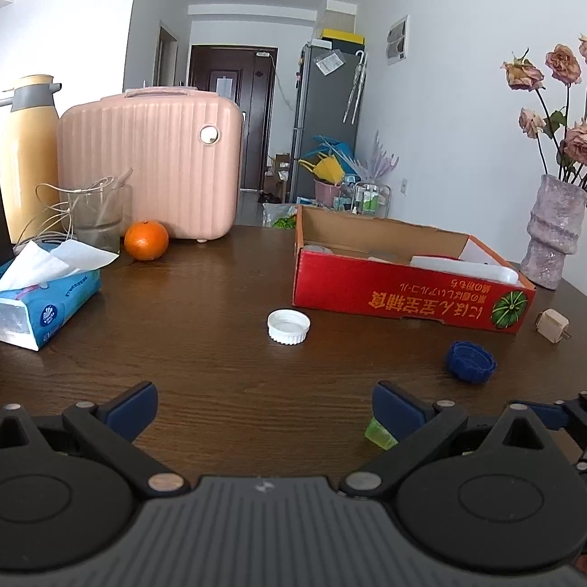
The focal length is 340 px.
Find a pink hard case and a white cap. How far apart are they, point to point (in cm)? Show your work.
Pink hard case: pixel (183, 182), depth: about 46.9 cm
White cap: pixel (289, 327), depth: about 32.2 cm
Gap across the image: about 24.7 cm
Depth gap = 46.9 - 32.2 = 14.7 cm
Distance = sqrt(gap across the image^2 + depth gap^2) = sqrt(24.7^2 + 14.7^2) = 28.7 cm
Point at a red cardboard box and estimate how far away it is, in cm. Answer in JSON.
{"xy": [339, 282], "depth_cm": 35.8}
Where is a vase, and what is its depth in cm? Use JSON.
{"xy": [550, 255], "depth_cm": 52.7}
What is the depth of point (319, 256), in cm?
34.5
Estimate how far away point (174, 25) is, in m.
2.796
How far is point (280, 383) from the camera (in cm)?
27.1
